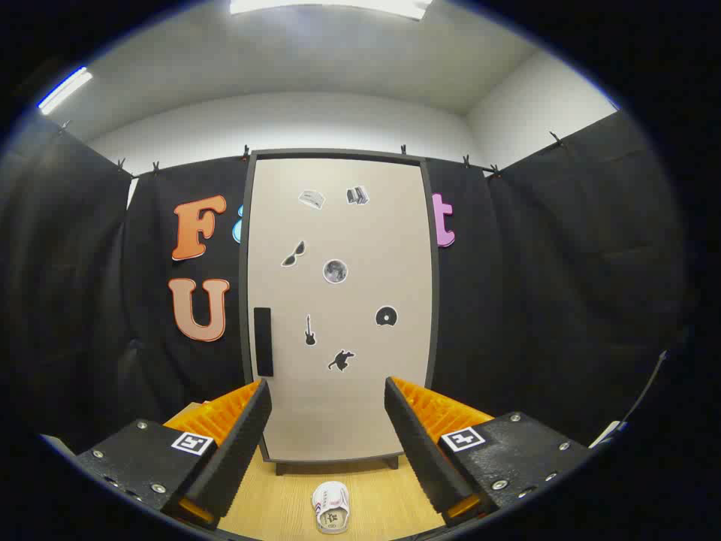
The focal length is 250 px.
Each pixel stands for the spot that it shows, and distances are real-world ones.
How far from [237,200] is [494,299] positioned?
51.81 inches

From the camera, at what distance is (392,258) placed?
0.450 metres

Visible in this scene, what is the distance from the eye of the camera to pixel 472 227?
1.158 meters

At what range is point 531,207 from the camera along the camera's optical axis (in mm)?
895

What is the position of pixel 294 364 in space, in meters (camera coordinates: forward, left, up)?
(0.400, 0.116, -0.194)

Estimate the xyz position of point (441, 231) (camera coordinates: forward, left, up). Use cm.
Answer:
(112.7, -39.0, 21.2)

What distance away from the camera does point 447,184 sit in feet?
3.844

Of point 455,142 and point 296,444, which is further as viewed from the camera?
point 455,142

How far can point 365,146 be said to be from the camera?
1.154 m

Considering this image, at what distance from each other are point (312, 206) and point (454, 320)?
3.096 feet

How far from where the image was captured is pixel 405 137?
4.013 feet

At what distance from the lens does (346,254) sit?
0.435 metres

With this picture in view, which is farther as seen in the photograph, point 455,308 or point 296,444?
point 455,308

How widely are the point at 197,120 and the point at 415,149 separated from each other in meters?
1.329

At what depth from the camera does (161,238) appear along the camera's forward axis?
833mm

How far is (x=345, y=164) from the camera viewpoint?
453mm

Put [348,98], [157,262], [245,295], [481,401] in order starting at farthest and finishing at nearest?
[348,98] > [481,401] > [157,262] > [245,295]

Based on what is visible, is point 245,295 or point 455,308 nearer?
point 245,295

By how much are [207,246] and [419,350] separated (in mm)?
903

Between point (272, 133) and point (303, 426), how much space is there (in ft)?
4.660

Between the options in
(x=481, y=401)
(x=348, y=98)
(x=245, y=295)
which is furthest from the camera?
(x=348, y=98)

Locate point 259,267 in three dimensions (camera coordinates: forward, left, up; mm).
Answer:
(402, 174, 8)

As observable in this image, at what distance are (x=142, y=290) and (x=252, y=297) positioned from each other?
34.09 inches
